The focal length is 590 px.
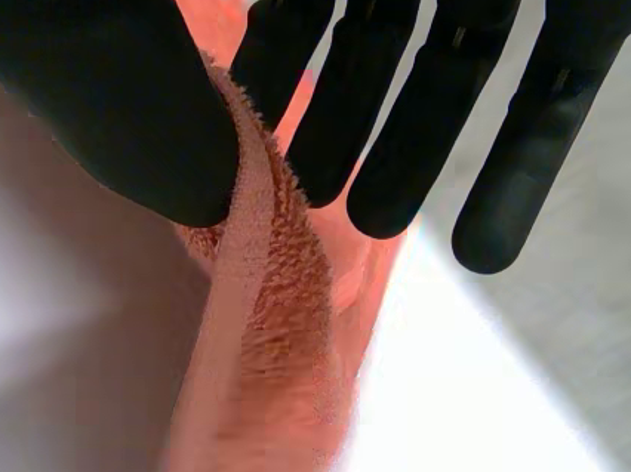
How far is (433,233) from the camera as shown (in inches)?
24.65

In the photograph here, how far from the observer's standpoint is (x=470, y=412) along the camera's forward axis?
0.43 m

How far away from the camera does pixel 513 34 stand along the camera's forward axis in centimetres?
56.4

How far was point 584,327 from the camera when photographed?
571 millimetres

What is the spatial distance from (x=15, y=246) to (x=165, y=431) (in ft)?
0.31

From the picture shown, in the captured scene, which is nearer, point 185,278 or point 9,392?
point 9,392

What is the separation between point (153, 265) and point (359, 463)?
146 mm

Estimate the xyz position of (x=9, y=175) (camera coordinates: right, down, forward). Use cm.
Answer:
(-13.3, -2.6, 25.2)

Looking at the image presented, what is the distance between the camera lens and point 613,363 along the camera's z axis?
56.3cm

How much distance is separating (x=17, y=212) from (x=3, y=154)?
3.3cm

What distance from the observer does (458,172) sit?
1.988ft

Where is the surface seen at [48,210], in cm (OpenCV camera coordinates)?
(-11.8, -1.1, 25.5)

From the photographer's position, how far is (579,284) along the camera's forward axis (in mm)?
568

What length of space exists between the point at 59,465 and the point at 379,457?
0.18 meters

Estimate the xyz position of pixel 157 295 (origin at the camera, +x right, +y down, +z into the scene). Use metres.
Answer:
(-0.073, 0.027, 0.269)

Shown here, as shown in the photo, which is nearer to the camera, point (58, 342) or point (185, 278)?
point (58, 342)

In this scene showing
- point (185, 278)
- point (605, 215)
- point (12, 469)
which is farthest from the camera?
point (605, 215)

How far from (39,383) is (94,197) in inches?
4.14

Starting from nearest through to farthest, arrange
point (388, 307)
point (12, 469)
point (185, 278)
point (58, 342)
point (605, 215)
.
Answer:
point (12, 469), point (58, 342), point (185, 278), point (388, 307), point (605, 215)

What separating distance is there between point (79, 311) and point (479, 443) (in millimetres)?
295

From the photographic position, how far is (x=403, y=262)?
53.1 cm

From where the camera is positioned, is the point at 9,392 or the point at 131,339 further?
the point at 131,339

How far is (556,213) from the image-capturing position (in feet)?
1.87
